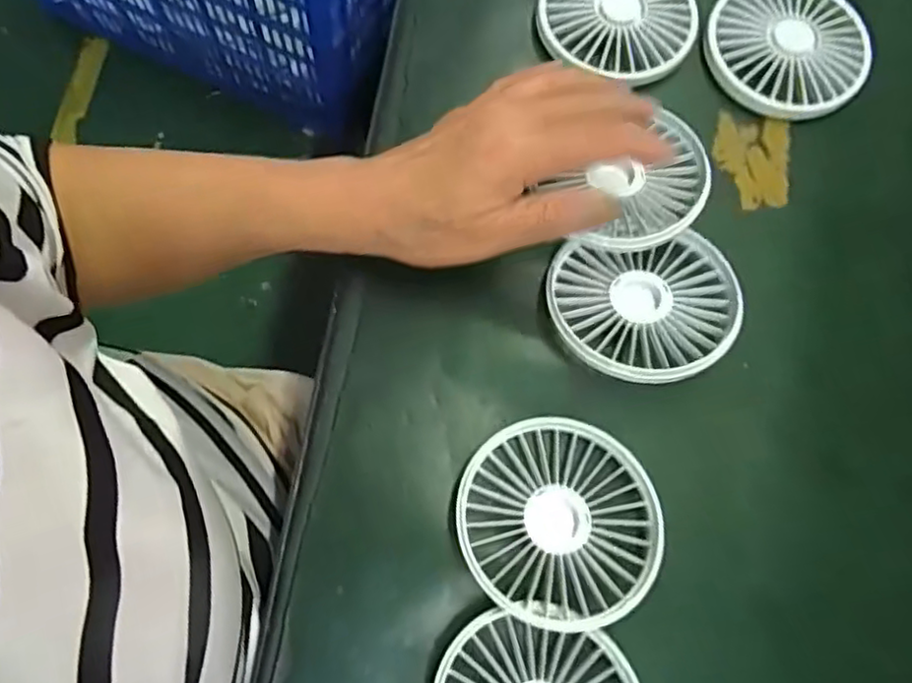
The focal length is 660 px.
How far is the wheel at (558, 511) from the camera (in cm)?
29.9
